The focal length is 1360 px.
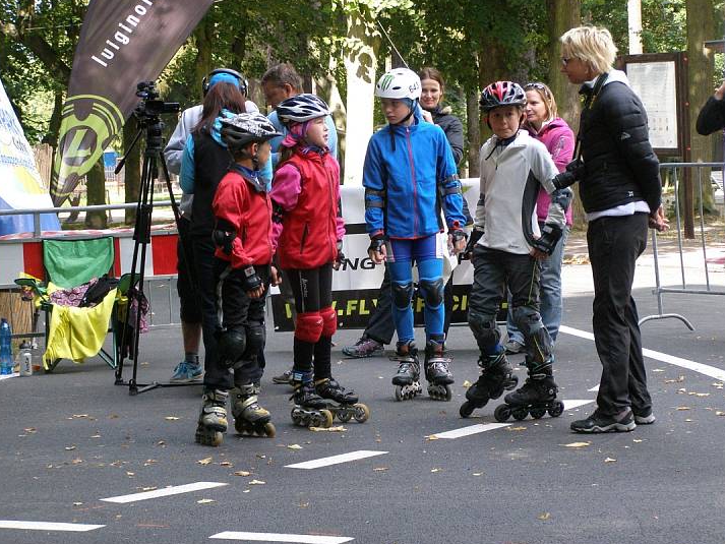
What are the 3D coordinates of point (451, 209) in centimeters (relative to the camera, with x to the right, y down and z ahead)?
(57, -40, 872)

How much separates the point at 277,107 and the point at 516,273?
173 cm

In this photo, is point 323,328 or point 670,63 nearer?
point 323,328

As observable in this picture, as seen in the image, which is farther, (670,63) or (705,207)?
(705,207)

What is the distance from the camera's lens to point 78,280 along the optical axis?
10.9 metres

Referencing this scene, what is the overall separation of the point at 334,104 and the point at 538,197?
77.3 feet

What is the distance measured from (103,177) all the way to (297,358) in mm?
23600

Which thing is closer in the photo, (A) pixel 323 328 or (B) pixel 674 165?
(A) pixel 323 328

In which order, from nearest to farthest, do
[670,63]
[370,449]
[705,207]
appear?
[370,449] → [670,63] → [705,207]

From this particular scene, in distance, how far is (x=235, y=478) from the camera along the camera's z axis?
6.39m

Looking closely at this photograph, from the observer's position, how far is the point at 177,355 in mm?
11259

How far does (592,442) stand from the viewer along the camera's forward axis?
6994 mm

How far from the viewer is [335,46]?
2657 centimetres

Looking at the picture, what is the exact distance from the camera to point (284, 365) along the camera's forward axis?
406 inches

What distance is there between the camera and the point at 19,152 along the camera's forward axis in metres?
12.3

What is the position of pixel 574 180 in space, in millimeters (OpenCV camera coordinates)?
(1121, -485, 7213)

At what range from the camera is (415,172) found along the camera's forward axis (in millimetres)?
8666

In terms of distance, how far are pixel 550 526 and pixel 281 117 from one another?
3289 millimetres

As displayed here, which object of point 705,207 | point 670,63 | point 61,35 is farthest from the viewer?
point 61,35

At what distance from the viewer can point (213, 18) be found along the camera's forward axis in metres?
28.9

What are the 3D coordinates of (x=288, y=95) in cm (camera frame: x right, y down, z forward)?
(-51, -120, 926)

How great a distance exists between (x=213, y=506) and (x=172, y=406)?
9.69 ft

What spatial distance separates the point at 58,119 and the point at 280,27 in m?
6.70
